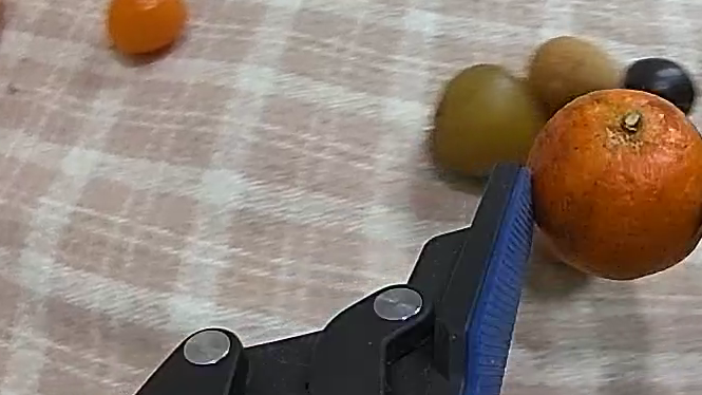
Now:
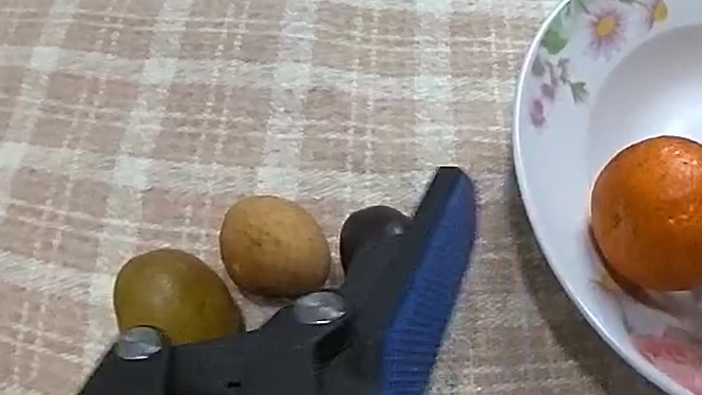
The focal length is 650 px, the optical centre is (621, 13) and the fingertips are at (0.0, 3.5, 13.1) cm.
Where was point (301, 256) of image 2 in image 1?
[609, 79]
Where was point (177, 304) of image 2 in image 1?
[514, 103]
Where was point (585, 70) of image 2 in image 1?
out of view
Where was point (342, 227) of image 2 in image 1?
[626, 71]
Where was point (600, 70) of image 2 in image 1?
out of view
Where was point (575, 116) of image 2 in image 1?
out of view
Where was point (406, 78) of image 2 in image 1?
out of view
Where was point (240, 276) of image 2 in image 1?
[556, 92]
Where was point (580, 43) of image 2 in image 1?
out of view
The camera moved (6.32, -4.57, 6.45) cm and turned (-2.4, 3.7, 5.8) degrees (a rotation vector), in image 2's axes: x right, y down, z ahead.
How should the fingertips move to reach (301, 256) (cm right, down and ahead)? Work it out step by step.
In image 1: (609, 79)
Lens distortion: too large to triangulate
Depth by eye ≈ 13.8 cm
Right of the camera ≈ -7.9 cm
Down from the camera ≈ 6.0 cm
Offset = (right, down, depth) − fingertips = (-7.9, 6.0, 13.8) − (0.0, 3.5, 13.1) = (-7.9, 2.5, 0.7) cm
Is that point where the fingertips would close? no
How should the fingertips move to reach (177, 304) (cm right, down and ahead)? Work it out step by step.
In image 1: (514, 103)
Lens distortion: too large to triangulate
Depth by eye ≈ 11.1 cm
Right of the camera ≈ -10.1 cm
Down from the camera ≈ 6.6 cm
Offset = (right, down, depth) − fingertips = (-10.1, 6.6, 11.1) − (0.0, 3.5, 13.1) = (-10.1, 3.1, -2.0) cm
Is that point where the fingertips would close? no
